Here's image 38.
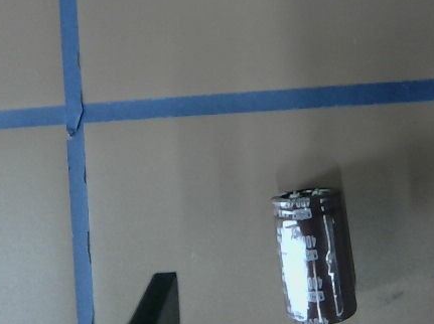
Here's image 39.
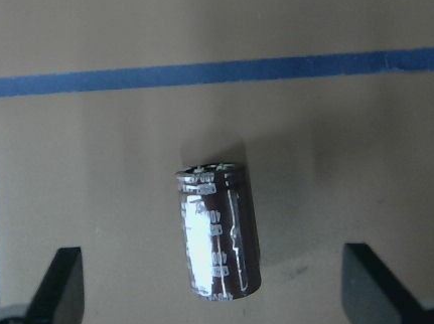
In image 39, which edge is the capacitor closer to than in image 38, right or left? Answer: left
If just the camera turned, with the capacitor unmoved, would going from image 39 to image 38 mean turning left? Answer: yes
